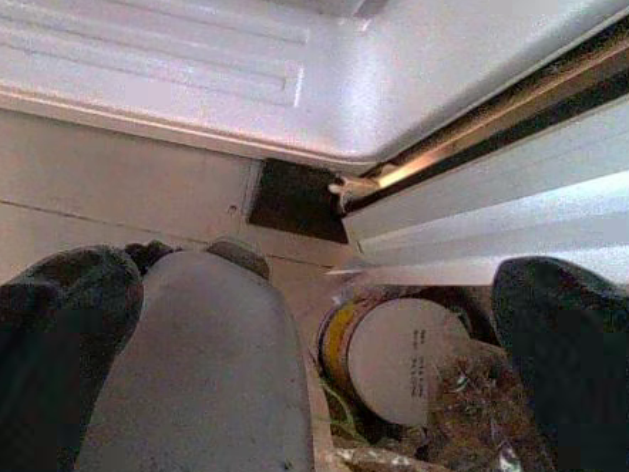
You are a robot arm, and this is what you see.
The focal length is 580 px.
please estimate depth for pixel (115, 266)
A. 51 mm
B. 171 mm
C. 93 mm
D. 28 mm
C
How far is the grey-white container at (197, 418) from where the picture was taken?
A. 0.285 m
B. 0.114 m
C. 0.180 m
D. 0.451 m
B
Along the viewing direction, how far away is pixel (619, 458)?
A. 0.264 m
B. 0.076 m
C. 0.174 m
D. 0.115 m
B
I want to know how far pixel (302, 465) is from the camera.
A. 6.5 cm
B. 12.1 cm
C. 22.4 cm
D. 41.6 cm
B
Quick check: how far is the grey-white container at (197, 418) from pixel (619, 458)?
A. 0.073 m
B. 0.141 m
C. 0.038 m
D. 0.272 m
A
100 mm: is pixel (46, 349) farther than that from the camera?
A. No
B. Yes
A
